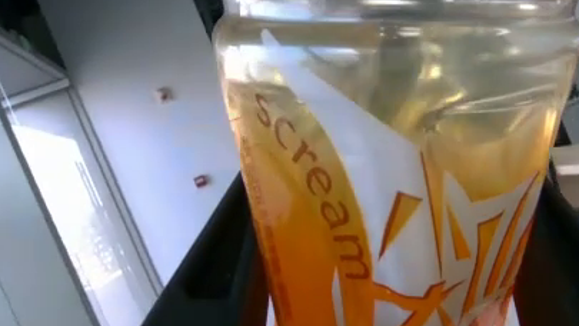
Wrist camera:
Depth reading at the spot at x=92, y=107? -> About 13.6 ft.
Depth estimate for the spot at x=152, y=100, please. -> About 13.7 ft.
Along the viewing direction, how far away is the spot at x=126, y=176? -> About 13.6 ft.
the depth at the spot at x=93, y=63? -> About 13.6 ft.
